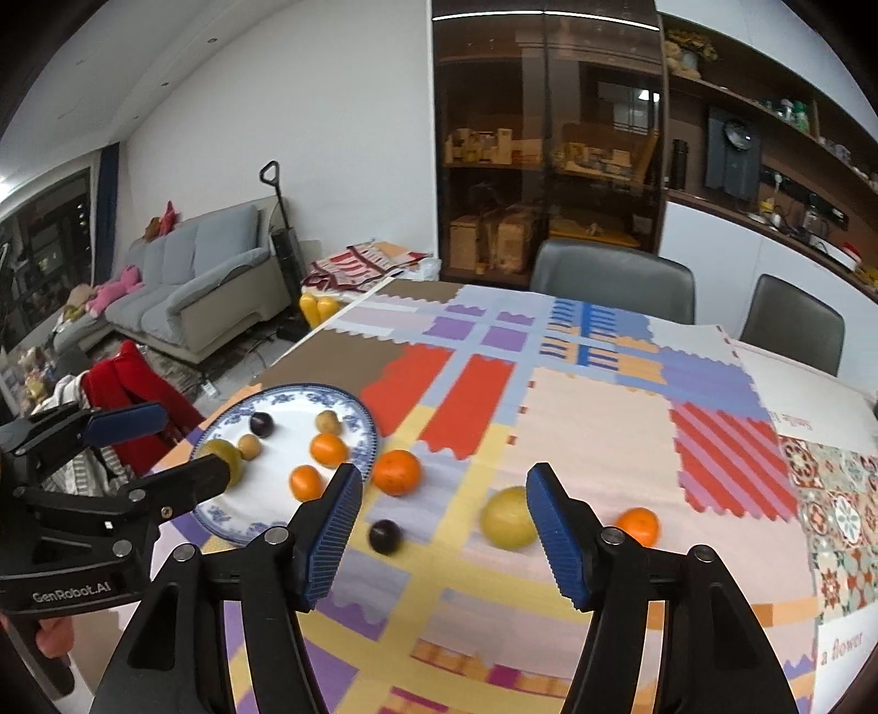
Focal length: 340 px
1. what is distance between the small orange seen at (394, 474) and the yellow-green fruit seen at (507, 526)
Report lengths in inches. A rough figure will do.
4 inches
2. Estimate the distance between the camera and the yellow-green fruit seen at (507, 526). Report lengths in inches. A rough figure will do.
9 inches
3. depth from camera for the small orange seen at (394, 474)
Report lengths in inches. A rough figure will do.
10 inches
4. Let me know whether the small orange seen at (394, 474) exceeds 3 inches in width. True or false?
false
